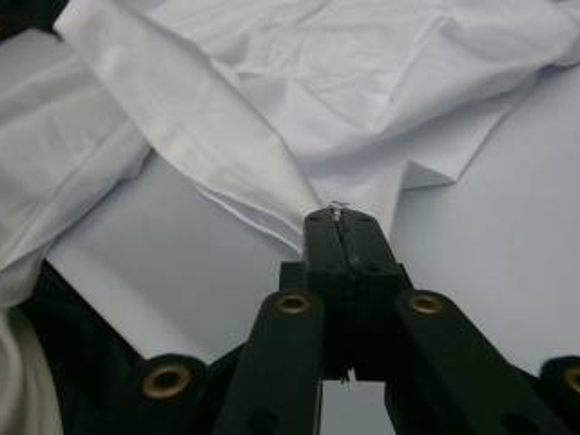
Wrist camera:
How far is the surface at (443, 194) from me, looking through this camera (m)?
0.215 m.
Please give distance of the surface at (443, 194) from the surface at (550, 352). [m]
0.091 m.
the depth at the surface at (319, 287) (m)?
0.078 m.
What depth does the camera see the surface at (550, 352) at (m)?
0.162 m.
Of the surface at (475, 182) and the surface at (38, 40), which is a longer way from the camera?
The surface at (38, 40).
